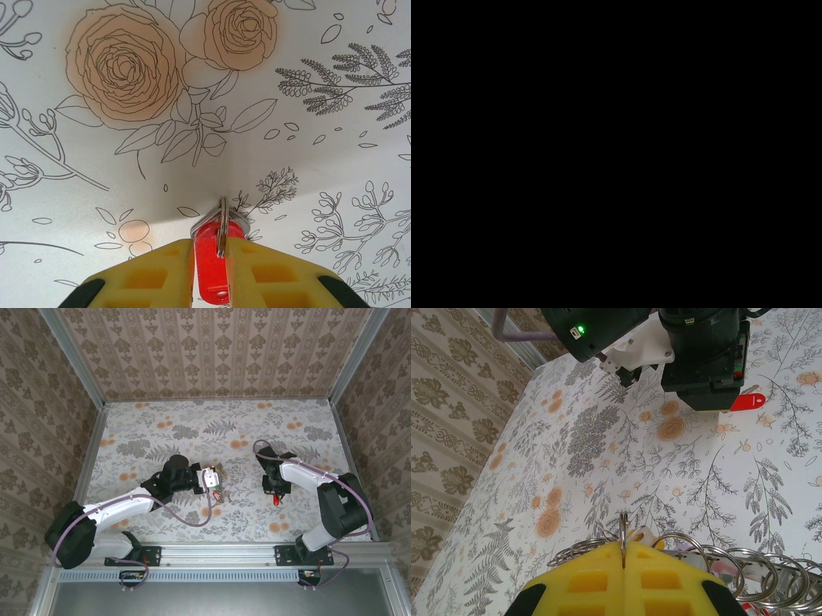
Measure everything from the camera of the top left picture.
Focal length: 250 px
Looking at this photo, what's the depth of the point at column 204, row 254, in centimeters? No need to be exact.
11 centimeters
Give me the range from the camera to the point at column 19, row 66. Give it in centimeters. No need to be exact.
8 centimeters
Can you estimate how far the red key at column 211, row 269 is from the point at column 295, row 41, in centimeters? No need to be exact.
10 centimeters
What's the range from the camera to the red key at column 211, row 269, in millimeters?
115 millimeters
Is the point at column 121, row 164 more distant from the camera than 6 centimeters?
Yes
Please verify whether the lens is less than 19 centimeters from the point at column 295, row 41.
Yes
